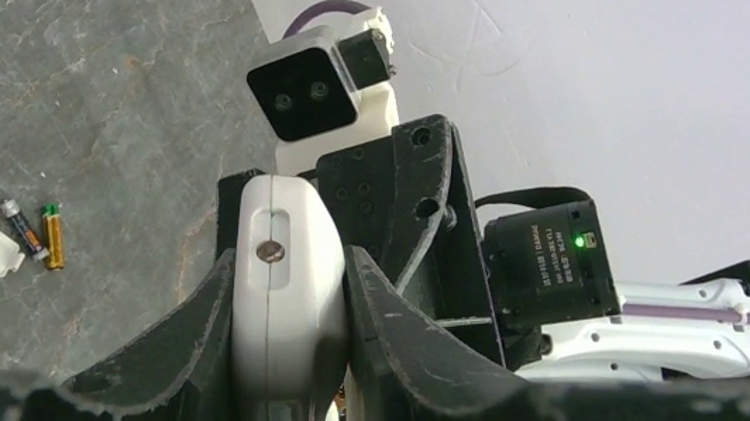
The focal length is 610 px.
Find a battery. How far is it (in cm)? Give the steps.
Location: (9, 206)
Endpoints: (4, 202), (42, 260)
Apparent size = sqrt((42 - 4)^2 + (260 - 202)^2) = 69 px
Real size: about 4.3 cm
Depth = focal length * real size / apparent size = 610 * 4.3 / 69 = 38.0 cm
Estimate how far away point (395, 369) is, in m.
0.076
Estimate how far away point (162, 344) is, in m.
0.087
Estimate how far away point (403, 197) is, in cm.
21.4
